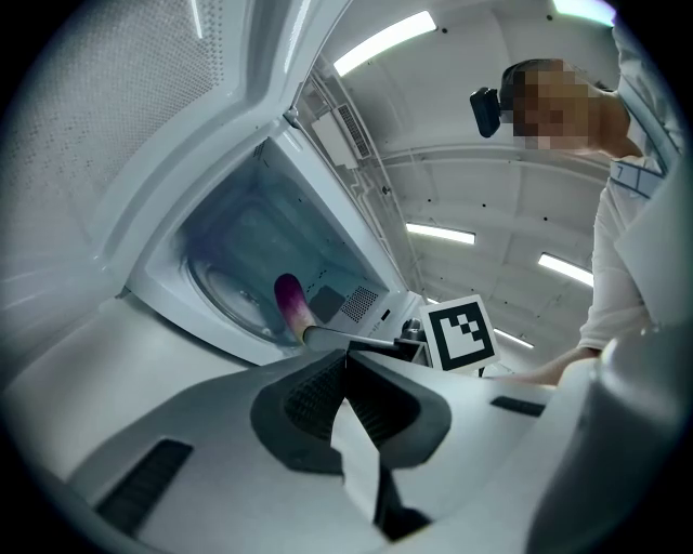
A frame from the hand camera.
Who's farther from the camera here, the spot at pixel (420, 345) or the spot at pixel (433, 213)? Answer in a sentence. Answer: As for the spot at pixel (420, 345) and the spot at pixel (433, 213), the farther away is the spot at pixel (433, 213).
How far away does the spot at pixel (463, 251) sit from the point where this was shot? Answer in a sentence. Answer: The z-distance from the camera to the spot at pixel (463, 251) is 3172 mm.
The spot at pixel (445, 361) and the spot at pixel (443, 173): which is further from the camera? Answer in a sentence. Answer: Of the spot at pixel (445, 361) and the spot at pixel (443, 173), the camera is farther from the spot at pixel (443, 173).
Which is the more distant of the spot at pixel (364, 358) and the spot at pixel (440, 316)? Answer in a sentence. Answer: For the spot at pixel (364, 358) versus the spot at pixel (440, 316), the deeper object is the spot at pixel (440, 316).
